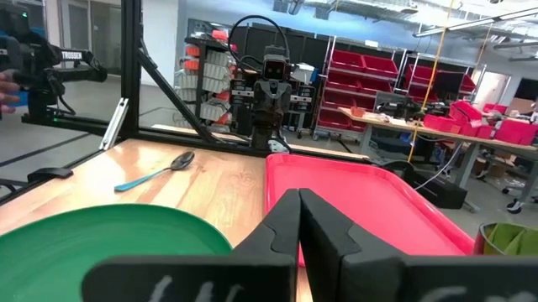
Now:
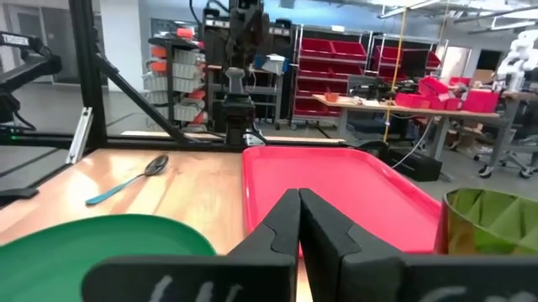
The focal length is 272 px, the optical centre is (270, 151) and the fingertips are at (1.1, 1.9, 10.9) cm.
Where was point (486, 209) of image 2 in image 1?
[524, 248]
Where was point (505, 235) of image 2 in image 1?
out of view
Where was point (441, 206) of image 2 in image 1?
[476, 238]
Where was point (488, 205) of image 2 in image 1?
[527, 244]
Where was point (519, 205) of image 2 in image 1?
out of view
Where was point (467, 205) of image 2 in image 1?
[505, 240]
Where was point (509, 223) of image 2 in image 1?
out of view
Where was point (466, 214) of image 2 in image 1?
[504, 250]
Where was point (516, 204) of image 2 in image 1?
out of view
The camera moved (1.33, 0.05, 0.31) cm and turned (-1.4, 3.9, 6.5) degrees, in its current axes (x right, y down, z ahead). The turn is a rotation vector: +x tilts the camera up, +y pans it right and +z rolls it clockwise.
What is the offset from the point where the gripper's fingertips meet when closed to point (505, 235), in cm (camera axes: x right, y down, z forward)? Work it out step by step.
Same point in image 1: out of view, so can't triangulate
Depth by eye ≈ 21.3 cm
Right of the camera ≈ 18.6 cm
Down from the camera ≈ 6.6 cm
From the fingertips = (right, down, depth) − fingertips = (18.6, 6.6, 21.3) − (1.1, 1.9, 10.9) = (17.5, 4.7, 10.4) cm
If I closed now, would that point be between the fingertips? no
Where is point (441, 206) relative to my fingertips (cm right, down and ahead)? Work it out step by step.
Same point in image 1: (476, 238)
Lens distortion: small
With the camera's turn undone = (476, 238) rotated by (1.4, -3.9, -6.5) degrees = (455, 205)
Parallax in x = 455 − 441 = 14 px
Pixels from centre = 455 − 270 = 185 px
Depth = (focal length × move right − pixels from centre × move ahead) ÷ parallax = (272 × 1.33 − 185 × 0.31) ÷ 14 = (361.76 − 57.35) ÷ 14 = 304.41 ÷ 14 = 21.7 cm
Right of the camera = (x − centre x) × depth ÷ focal length = (441 − 270) × 21.7 ÷ 272 = 13.6 cm
Down from the camera = (y − centre y) × depth ÷ focal length = (206 − 151) × 21.7 ÷ 272 = 4.4 cm
From the fingertips = (right, down, depth) − fingertips = (13.6, 4.4, 21.7) − (1.1, 1.9, 10.9) = (12.5, 2.5, 10.8) cm
If I closed now, would that point be between the fingertips? no
